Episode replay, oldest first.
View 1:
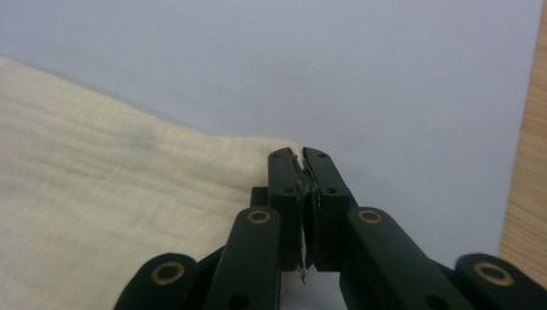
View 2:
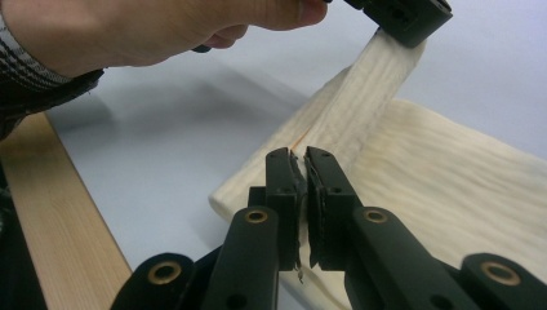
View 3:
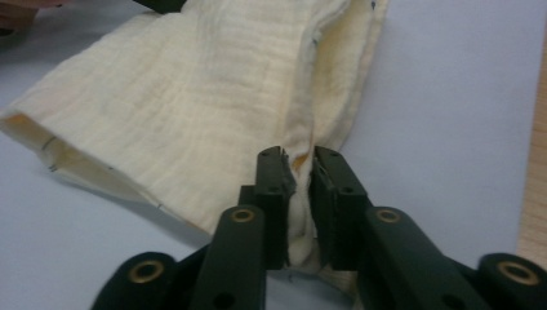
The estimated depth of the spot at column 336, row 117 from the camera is 10.9 cm.
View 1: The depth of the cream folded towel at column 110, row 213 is 9.1 cm.
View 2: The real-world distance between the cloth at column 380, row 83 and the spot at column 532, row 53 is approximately 21.6 cm.
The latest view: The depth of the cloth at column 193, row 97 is 14.2 cm.
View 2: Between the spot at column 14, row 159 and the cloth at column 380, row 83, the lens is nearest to the cloth at column 380, row 83.
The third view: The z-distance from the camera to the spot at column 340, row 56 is 12.6 cm.
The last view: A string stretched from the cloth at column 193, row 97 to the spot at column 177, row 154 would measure 3.8 cm.
